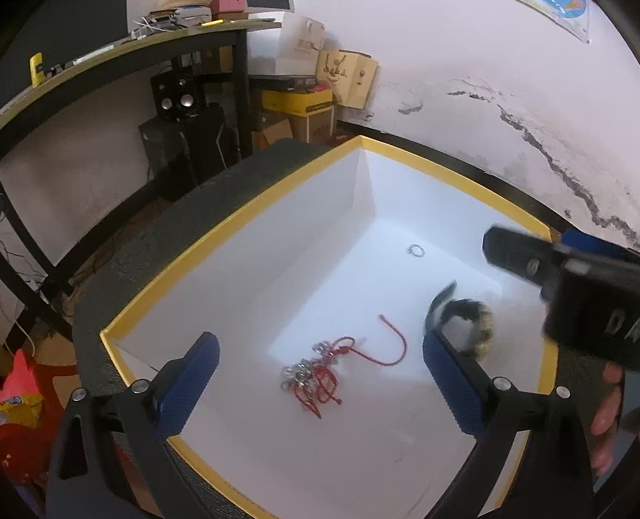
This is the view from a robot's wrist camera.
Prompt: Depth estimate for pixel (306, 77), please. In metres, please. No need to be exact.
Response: 0.94 metres

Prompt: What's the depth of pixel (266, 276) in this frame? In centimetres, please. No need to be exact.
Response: 24 centimetres

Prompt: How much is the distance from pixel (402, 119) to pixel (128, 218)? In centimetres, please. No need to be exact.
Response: 160 centimetres

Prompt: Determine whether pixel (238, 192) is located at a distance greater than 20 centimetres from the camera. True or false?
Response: true

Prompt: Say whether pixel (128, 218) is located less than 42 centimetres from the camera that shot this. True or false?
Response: false

